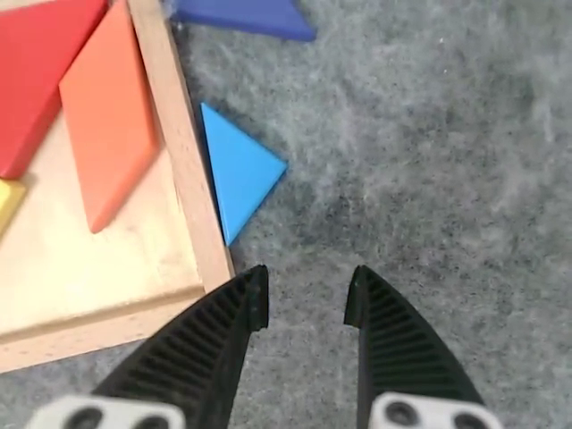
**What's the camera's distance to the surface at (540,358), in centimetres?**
Its depth is about 16 cm.

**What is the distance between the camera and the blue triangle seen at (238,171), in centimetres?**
14 cm, roughly.

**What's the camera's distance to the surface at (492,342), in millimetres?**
I'd say 155 mm.

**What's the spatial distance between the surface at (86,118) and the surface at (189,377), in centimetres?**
About 9 cm apart.

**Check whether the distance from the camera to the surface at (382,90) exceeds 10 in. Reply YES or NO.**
NO

